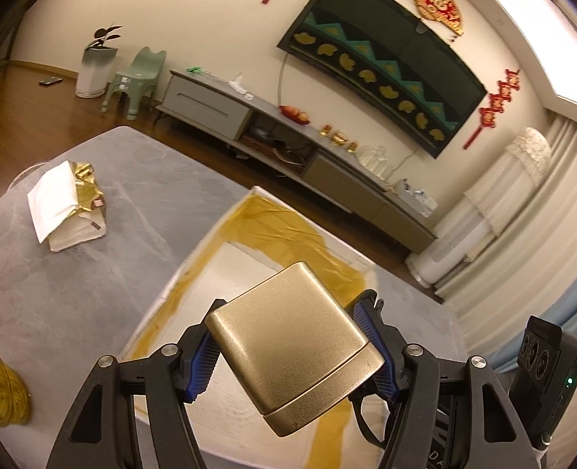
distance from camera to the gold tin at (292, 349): 3 inches
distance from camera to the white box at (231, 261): 14 inches
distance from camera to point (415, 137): 57 inches
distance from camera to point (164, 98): 48 inches
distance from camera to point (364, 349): 3 inches
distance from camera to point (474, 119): 52 inches
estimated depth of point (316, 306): 4 inches
